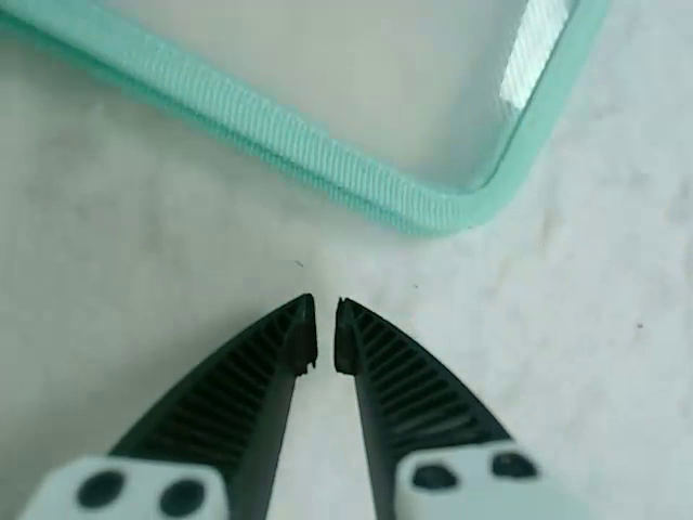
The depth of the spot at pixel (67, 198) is 5.8 inches.
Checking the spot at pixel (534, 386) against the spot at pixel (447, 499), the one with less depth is the spot at pixel (447, 499).
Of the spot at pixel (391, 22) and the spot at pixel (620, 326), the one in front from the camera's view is the spot at pixel (391, 22).
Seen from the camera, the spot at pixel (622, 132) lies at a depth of 7.6 inches.
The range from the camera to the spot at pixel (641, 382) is 7.7 inches.
